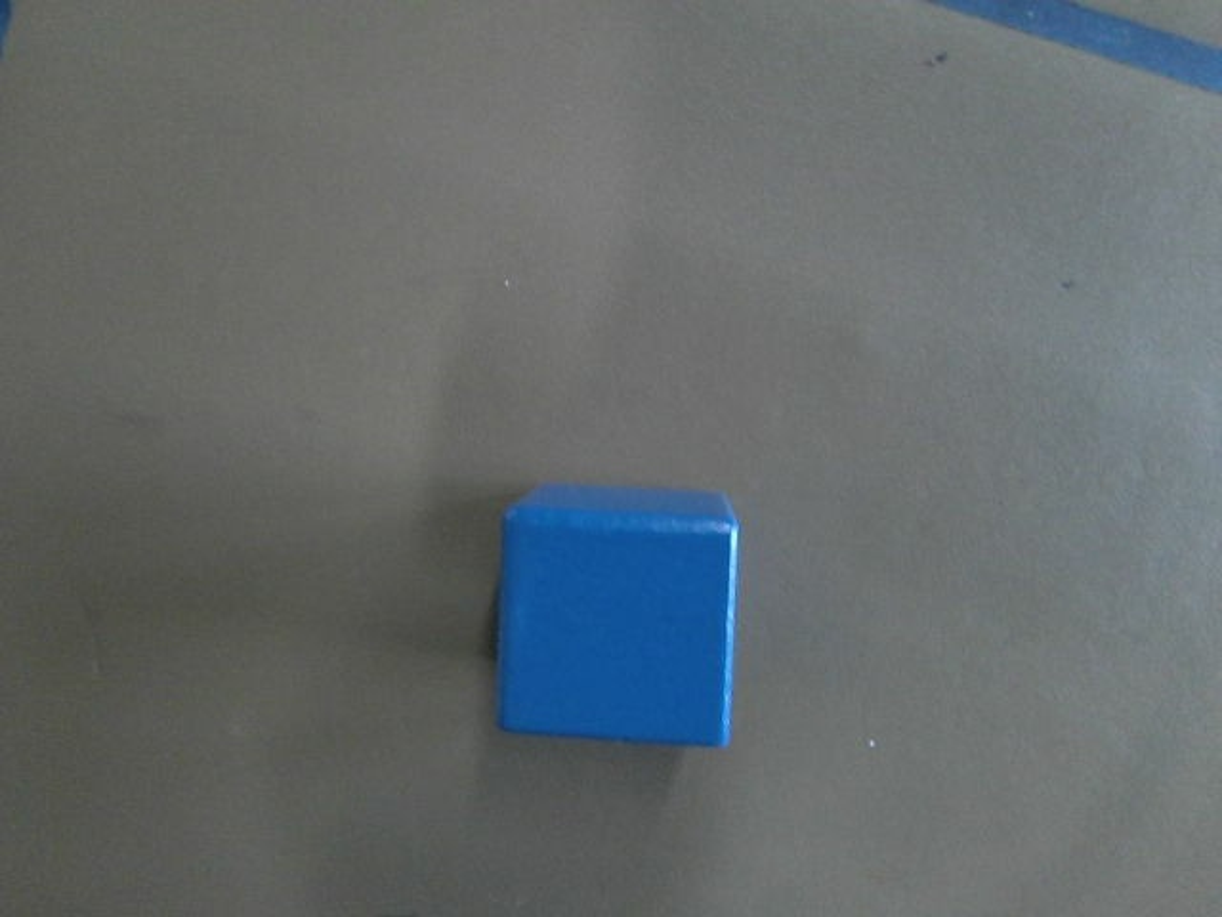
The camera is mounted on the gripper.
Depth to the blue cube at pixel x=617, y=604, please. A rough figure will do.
19 centimeters.
